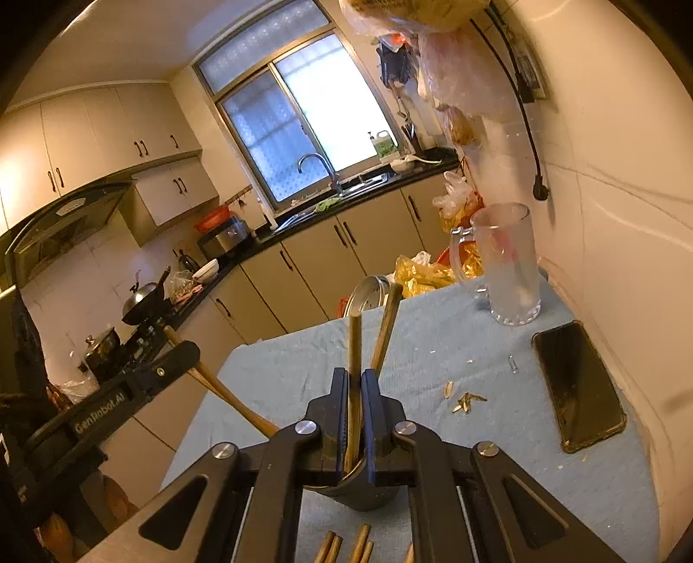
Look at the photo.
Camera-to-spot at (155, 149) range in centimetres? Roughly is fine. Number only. 118
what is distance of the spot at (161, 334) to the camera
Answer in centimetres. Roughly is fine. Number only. 101
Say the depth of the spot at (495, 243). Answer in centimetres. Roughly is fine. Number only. 27
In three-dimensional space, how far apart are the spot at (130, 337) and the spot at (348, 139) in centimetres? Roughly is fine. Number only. 196
